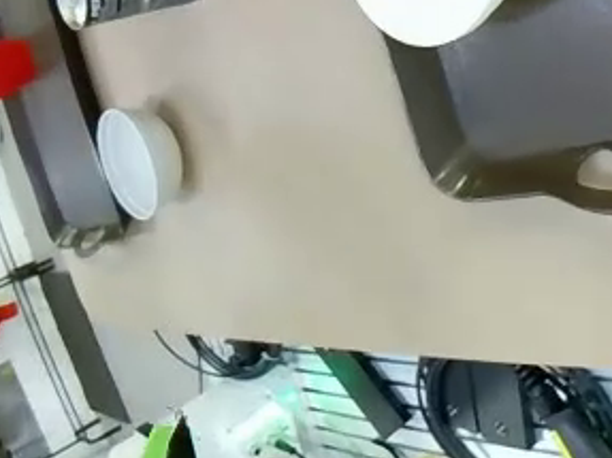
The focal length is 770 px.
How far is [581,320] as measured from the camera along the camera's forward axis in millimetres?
451

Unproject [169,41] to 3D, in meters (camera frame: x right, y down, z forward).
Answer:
(-0.130, -0.174, 0.704)

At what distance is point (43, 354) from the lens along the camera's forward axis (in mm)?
4335

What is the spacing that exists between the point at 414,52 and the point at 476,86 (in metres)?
0.04

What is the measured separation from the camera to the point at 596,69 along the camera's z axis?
379 millimetres

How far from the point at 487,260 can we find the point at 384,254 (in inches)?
3.93

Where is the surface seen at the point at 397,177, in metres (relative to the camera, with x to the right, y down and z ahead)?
(0.063, -0.035, 0.531)

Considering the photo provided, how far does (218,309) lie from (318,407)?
27.5 cm

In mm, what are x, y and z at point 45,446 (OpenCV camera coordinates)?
(-1564, 1274, 4315)

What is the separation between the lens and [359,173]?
560 mm

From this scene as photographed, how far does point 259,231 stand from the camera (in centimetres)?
69.7

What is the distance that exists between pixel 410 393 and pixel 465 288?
0.37 m

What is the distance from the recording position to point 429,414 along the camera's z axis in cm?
80.9

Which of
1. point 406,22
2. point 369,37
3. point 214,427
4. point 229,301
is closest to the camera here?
point 406,22

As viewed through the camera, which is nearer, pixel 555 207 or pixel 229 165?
pixel 555 207

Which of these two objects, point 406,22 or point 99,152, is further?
point 99,152

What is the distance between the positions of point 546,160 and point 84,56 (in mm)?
610

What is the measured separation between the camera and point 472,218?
1.611ft

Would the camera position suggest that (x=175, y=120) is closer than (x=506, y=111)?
No

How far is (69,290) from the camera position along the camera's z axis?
4398 millimetres

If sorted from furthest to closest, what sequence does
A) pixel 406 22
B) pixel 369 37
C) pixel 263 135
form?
pixel 263 135 > pixel 369 37 > pixel 406 22

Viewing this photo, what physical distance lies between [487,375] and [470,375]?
24 mm

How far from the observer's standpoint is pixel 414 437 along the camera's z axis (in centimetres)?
88.4
